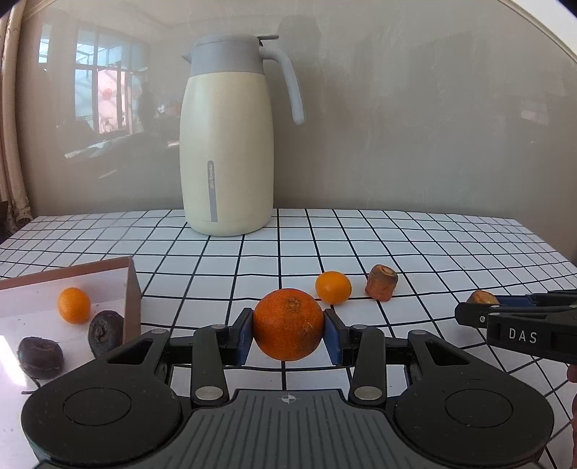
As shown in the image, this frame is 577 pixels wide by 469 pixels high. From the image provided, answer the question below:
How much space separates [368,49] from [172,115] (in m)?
0.358

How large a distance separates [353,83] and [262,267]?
34.1 cm

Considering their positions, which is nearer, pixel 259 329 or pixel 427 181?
pixel 259 329

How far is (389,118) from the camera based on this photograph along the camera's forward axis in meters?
0.428

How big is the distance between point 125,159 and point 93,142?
0.300 feet

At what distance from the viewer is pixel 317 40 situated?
36.8 centimetres

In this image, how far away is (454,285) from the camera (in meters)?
0.271

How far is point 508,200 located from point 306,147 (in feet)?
1.662

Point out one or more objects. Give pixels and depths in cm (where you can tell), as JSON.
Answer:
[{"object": "pink box", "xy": [131, 289]}, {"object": "cream thermos jug", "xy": [227, 144], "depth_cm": 31.0}]

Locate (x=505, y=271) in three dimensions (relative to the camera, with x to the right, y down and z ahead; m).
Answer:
(0.310, 0.048, 0.295)

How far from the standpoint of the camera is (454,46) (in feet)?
1.176

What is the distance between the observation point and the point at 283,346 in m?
0.125

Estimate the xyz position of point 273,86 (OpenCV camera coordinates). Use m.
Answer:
(-0.024, -0.242, 0.399)

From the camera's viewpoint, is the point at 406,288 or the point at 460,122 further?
the point at 460,122

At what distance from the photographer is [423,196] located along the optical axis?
0.489 metres

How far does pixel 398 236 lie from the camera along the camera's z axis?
1.250ft

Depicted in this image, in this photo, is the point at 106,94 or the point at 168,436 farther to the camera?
the point at 106,94

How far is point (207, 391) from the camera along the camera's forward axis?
5.9 centimetres
